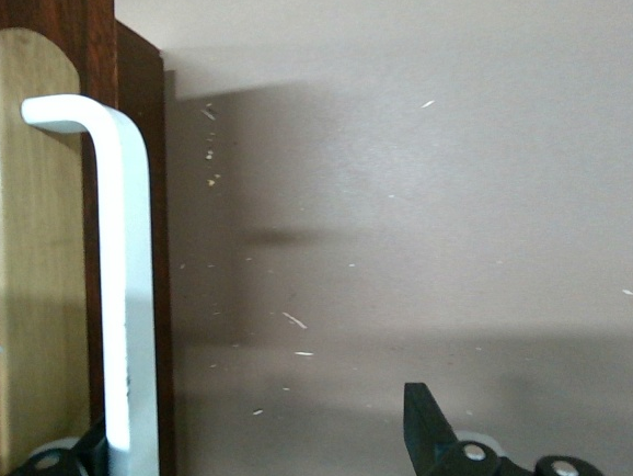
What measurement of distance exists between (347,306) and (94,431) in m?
0.163

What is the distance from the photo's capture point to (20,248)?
4.72 inches

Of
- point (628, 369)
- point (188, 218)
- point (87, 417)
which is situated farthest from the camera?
point (188, 218)

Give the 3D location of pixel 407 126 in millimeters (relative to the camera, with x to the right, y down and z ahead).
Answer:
(53, -64, 244)

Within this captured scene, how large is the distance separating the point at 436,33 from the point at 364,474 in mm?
261

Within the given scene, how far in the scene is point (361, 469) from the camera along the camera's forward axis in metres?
0.254

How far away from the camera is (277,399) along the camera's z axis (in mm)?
268

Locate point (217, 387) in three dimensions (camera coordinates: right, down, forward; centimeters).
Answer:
(-6.5, 9.8, 27.8)

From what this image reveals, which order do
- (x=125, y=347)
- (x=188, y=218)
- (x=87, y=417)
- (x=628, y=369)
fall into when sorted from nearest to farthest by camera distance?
(x=125, y=347), (x=87, y=417), (x=628, y=369), (x=188, y=218)

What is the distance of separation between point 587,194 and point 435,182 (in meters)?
0.077

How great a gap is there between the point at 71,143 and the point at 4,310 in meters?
0.056

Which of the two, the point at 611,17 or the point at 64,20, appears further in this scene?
the point at 611,17

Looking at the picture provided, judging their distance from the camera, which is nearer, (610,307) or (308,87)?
(610,307)

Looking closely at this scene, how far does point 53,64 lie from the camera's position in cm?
13.3

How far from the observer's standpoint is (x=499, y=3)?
0.231 metres

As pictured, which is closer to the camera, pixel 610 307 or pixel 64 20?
pixel 64 20

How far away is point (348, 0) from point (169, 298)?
22.0 centimetres

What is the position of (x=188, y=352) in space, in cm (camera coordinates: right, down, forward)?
(-8.6, 7.7, 28.4)

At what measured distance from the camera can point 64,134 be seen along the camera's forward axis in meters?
0.135

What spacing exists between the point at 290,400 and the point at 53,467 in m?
0.176

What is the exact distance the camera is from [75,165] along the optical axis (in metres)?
0.139

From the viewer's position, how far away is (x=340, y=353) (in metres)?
0.257

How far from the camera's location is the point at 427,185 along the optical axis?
242 millimetres
